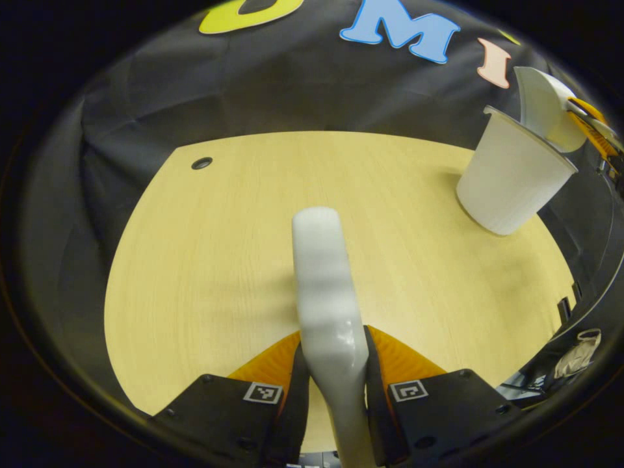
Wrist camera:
<question>What's the range from the camera to the wooden desktop at pixel (210, 272)? Report lengths in cm. Tell me briefly. (Use none if it's out of view.)</question>
<answer>27.9 cm or so.</answer>
<question>In terms of depth, which comes first from the camera: the spot at pixel (272, 207) or the spot at pixel (280, 392)? Tell me briefly.</question>
<answer>The spot at pixel (280, 392), I think.</answer>
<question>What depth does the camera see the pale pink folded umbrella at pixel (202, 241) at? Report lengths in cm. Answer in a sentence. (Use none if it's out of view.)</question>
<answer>none</answer>
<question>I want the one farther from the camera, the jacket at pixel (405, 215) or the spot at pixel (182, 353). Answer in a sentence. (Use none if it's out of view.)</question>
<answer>none</answer>
<question>Locate the black cloth wall and estimate the distance from the camera (cm). (Use none if it's out of view.)</question>
<answer>(307, 84), 44.6 cm</answer>
<question>How much distance separates the camera from the spot at pixel (455, 331)? Report lengths in cm. Tell me briefly.</question>
<answer>Roughly 21.3 cm.</answer>
